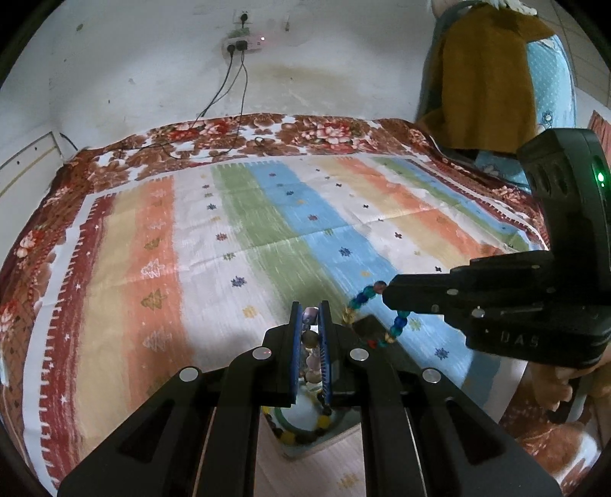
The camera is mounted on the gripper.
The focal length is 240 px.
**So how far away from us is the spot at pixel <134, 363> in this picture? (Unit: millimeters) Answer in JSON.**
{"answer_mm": 200}

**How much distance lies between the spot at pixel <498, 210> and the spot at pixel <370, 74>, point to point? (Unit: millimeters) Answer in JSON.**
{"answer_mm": 995}

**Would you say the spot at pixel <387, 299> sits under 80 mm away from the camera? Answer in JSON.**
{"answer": false}

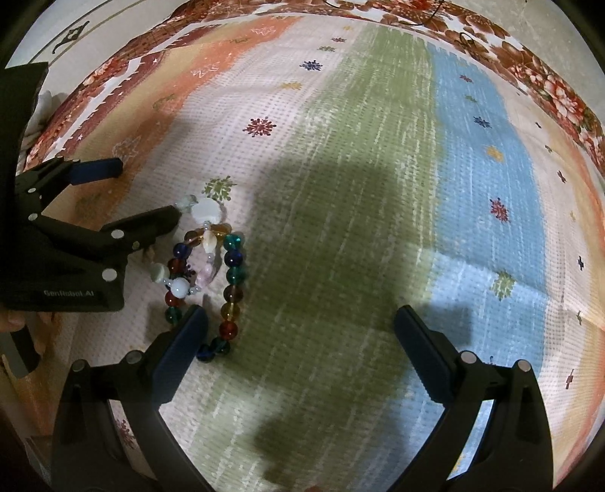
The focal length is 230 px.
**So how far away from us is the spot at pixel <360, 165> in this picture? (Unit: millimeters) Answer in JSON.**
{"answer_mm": 139}

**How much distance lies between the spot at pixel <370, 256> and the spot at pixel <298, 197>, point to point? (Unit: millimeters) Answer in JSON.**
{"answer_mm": 52}

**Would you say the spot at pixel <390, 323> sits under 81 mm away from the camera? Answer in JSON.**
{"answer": false}

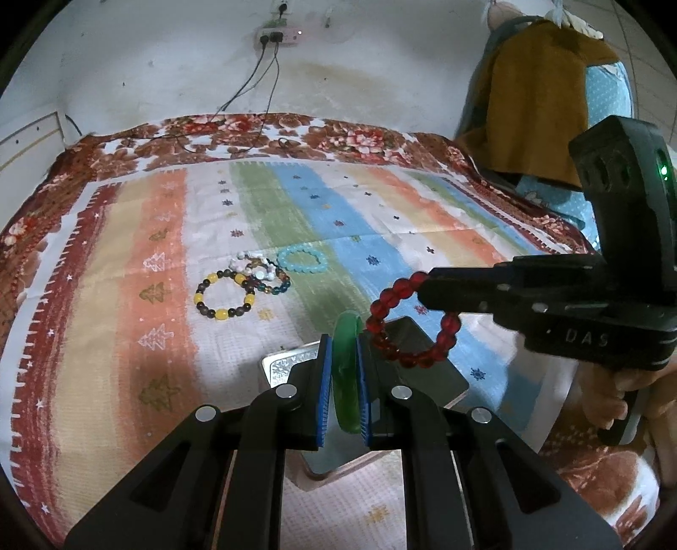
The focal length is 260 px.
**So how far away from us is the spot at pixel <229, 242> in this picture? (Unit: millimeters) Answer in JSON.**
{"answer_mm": 373}

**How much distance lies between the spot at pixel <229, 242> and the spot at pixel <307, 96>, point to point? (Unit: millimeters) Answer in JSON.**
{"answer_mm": 936}

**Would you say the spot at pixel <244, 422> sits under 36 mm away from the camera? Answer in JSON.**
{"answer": false}

